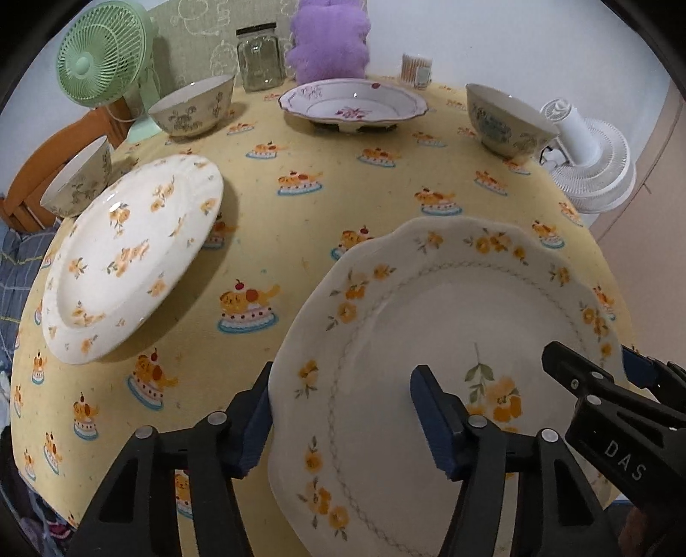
Seen from the camera, the round flowered plate near (128, 256) lies at a depth of 16 centimeters.
Of the surface at (477, 354) and the purple-flowered plate near (352, 100), the camera is closer to the surface at (477, 354).
Seen from the camera, the surface at (199, 166) lies further off than the surface at (259, 325) by about 3 centimeters.
The surface at (199, 166) and the round flowered plate near (128, 256) are 10 centimeters apart.
Between the surface at (222, 347) and the surface at (165, 288), the one lying at greater depth is the surface at (222, 347).
From the viewpoint of this photo, the surface at (564, 312) is 13 centimeters away.
The depth of the surface at (227, 89) is 22 centimeters.
The vector from the surface at (222, 347) to the purple-flowered plate near (352, 100) has a length of 35 centimeters.
